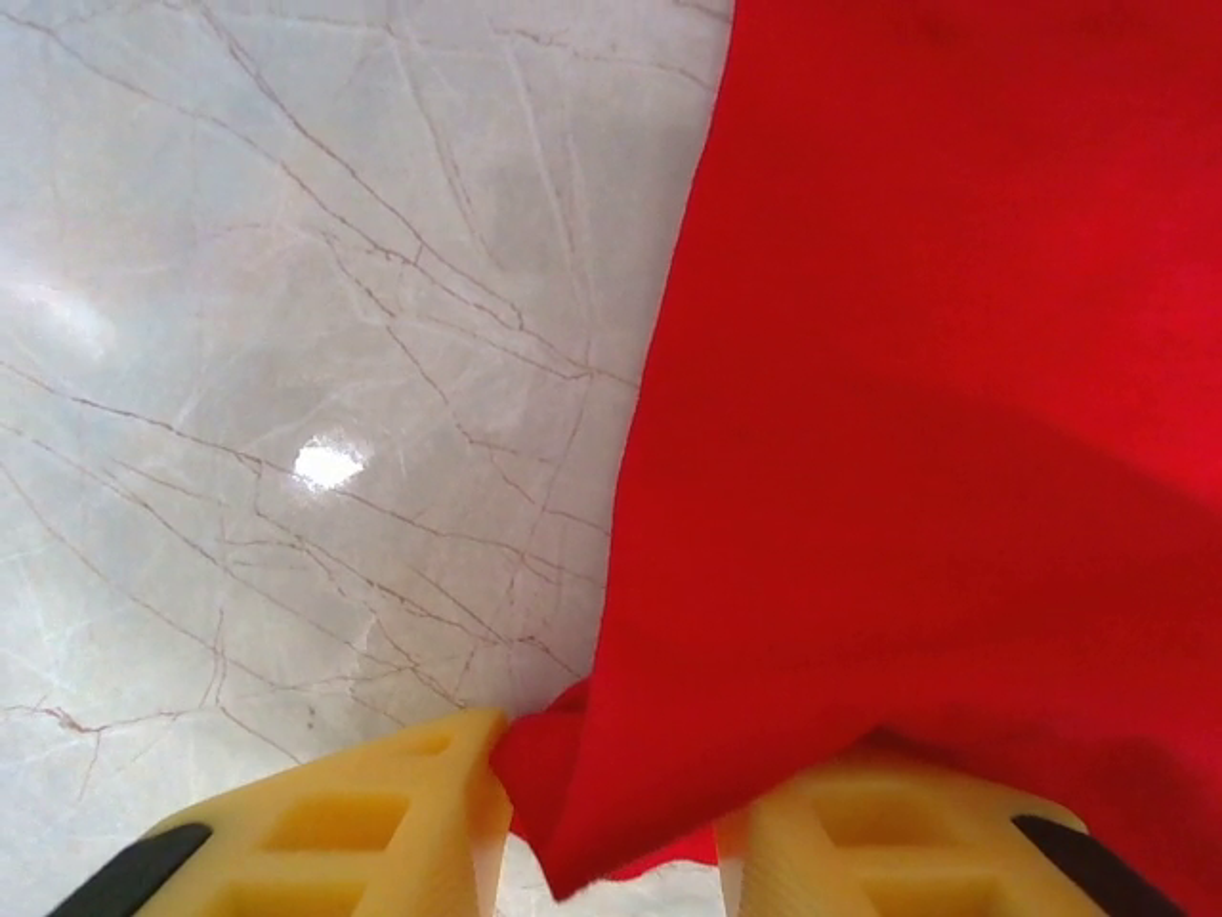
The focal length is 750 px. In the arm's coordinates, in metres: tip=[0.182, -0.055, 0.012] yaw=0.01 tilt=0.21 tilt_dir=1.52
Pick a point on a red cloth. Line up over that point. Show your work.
Red cloth: pixel (919, 507)
Where the gripper would land: (606, 744)
Offset right in the picture ≈ 0.034 m
Offset up in the picture ≈ 0.032 m
Picture right, in the arm's axes = (cos(yaw), sin(yaw)) = (cos(0.01), sin(0.01)) = (1.000, 0.010)
Picture up, in the arm's axes = (-sin(yaw), cos(yaw)) = (-0.010, 1.000)
Move = offset right × picture right + offset up × picture up = 0.034 × (1.000, 0.010) + 0.032 × (-0.010, 1.000) = (0.034, 0.032) m
Target = tip + move = (0.182, -0.055) + (0.034, 0.032) = (0.216, -0.023) m
Distance to move = √(0.034² + 0.032²) = 0.047 m
Lined up before the move (within 0.02 m)? 0.047 ≥ 0.02, so no
